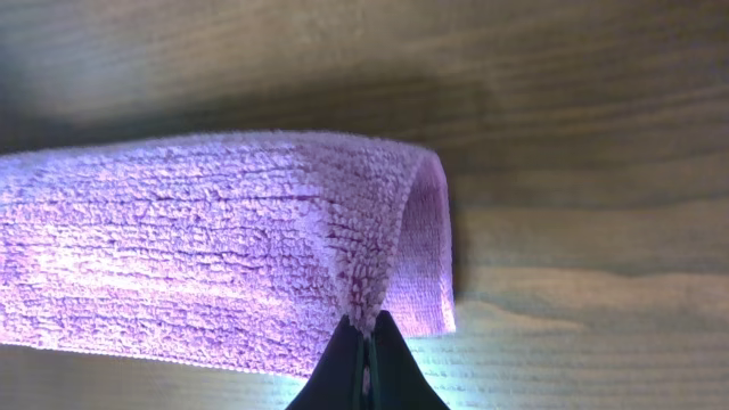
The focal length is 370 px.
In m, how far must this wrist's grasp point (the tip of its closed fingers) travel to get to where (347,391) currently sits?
0.04

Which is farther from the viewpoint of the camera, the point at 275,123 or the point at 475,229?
the point at 275,123

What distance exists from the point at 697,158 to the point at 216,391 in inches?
9.36

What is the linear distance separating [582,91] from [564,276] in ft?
0.24

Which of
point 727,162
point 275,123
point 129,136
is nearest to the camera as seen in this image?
point 727,162

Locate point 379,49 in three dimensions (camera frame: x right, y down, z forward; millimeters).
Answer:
(9, -70, 168)

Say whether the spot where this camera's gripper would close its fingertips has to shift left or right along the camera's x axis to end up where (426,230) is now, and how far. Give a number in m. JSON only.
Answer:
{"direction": "right", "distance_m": 0.027}

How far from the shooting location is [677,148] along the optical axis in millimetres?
137

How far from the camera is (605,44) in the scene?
143 millimetres

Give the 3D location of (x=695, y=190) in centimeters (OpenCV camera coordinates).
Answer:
(12.3, -0.5, 13.5)

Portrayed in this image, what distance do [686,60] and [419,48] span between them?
0.327ft

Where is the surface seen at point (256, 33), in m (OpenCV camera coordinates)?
(-0.053, -0.086, 0.186)

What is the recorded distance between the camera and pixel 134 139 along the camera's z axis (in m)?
0.21

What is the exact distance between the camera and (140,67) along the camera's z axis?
20.7 cm

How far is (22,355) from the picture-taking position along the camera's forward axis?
0.23 metres

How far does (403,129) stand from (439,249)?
0.06 m

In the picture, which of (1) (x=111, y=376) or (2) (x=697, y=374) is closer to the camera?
(2) (x=697, y=374)

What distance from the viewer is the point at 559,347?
0.485 feet

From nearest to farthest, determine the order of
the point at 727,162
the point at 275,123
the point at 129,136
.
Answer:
the point at 727,162, the point at 275,123, the point at 129,136

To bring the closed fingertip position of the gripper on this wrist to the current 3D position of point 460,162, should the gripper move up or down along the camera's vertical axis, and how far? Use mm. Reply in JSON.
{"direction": "up", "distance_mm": 52}

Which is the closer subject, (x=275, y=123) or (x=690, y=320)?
(x=690, y=320)

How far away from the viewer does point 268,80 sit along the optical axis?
184 millimetres

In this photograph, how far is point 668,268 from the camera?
0.14 metres

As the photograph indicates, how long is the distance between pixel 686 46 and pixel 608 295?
9.7 centimetres

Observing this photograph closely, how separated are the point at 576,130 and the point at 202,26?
7.43 inches

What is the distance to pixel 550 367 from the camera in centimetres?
14.9

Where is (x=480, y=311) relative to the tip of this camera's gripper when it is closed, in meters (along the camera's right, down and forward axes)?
(0.051, 0.011, 0.061)
